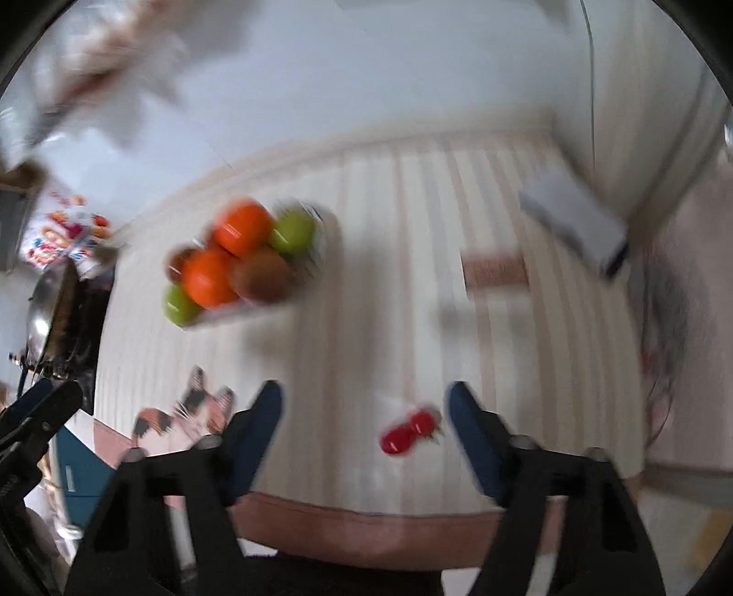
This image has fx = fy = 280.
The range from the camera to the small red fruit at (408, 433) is 243 mm.
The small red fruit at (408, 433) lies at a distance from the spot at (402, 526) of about 105 mm.
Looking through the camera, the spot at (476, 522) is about 206 mm away.
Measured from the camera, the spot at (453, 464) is 236 mm away.
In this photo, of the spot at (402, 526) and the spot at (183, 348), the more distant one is the spot at (183, 348).
